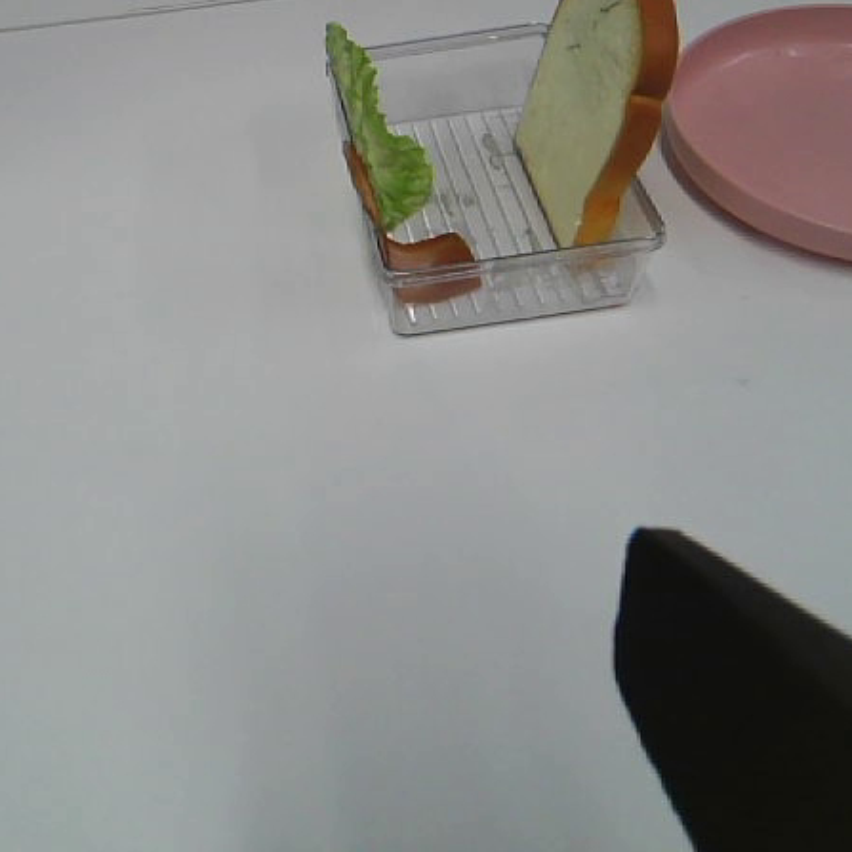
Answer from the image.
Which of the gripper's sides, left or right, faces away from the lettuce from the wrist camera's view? left
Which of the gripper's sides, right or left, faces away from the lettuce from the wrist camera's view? left
